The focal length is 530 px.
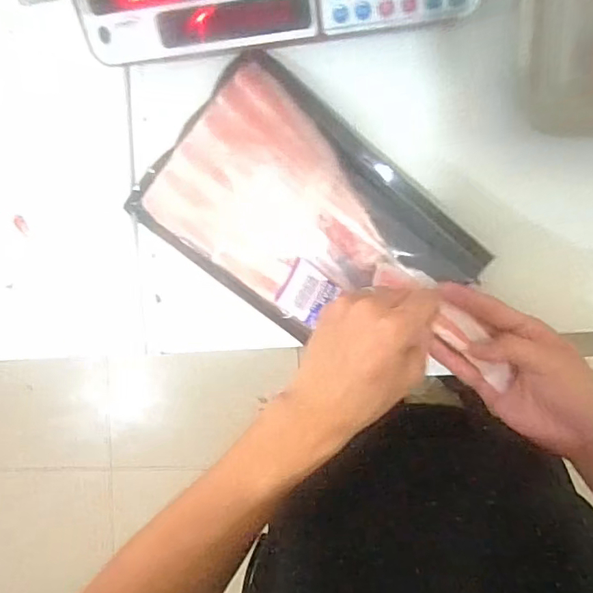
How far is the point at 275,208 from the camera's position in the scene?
476mm

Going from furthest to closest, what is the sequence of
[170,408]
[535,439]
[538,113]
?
1. [170,408]
2. [538,113]
3. [535,439]

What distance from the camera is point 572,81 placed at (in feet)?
1.49

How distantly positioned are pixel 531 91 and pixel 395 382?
11.69 inches

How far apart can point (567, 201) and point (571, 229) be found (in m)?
0.03

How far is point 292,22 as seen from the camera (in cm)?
45.6

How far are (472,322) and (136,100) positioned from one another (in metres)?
0.38

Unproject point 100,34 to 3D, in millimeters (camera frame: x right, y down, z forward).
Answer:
(-175, -234, 469)

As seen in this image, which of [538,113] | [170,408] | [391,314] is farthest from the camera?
[170,408]

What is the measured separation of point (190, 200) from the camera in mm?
485

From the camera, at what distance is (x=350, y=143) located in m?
0.46

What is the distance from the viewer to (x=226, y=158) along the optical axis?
0.48 m

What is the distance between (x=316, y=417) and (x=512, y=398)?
0.580ft

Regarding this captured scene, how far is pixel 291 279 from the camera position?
1.525 ft

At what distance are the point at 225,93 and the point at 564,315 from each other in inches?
14.79

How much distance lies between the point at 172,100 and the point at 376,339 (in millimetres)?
319

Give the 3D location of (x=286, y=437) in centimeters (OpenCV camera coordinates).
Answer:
(-0.7, 9.9, 36.7)

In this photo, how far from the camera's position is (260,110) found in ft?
1.55

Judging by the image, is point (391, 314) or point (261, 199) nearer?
point (391, 314)

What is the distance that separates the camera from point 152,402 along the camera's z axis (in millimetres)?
1798

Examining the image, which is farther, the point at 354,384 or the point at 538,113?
the point at 538,113

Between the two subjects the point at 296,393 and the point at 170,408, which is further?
the point at 170,408

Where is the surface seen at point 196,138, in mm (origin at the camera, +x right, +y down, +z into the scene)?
(-91, -144, 479)
